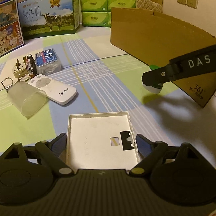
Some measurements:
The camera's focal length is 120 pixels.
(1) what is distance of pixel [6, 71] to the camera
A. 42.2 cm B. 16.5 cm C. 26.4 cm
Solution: C
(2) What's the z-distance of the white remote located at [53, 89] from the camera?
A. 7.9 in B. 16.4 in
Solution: A
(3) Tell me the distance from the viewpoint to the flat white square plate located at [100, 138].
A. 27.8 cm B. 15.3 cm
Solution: B
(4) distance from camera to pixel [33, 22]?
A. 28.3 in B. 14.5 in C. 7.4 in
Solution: B
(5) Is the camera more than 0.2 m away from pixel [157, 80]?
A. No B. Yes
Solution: A
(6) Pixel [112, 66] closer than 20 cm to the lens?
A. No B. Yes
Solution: A
